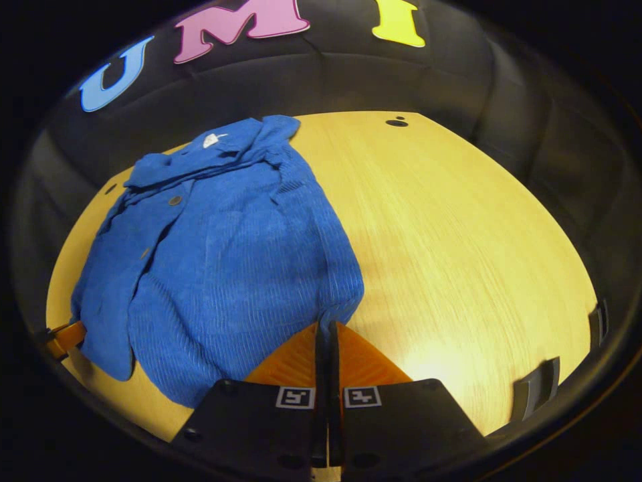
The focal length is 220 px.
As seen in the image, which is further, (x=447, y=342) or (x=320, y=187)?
(x=320, y=187)

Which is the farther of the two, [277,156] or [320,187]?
[277,156]

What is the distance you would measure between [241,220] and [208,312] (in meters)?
0.11

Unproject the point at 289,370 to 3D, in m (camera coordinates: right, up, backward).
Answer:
(-0.015, -0.071, -0.085)

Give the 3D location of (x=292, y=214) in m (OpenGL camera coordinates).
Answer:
(-0.029, 0.030, -0.213)

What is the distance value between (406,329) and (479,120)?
2.787 ft

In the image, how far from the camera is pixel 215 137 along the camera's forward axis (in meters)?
0.44

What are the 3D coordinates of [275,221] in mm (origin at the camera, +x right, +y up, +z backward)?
(-46, 22, -212)

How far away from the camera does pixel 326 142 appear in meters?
0.36

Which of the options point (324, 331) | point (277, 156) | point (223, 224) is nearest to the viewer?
point (324, 331)

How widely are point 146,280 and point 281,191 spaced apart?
0.629 feet

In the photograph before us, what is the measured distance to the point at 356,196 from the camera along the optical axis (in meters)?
0.24

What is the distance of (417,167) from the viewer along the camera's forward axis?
279mm

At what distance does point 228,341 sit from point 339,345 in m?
0.09

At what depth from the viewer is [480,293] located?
144mm

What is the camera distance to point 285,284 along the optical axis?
0.17 metres

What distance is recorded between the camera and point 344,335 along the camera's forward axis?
0.12 m

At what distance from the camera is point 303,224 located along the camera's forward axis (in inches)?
7.92

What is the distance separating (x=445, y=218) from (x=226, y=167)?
1.029 feet

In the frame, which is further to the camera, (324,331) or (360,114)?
(360,114)

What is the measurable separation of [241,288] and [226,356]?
65mm

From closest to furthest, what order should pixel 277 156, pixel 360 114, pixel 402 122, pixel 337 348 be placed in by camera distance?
pixel 337 348
pixel 277 156
pixel 402 122
pixel 360 114

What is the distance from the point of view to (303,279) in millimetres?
167
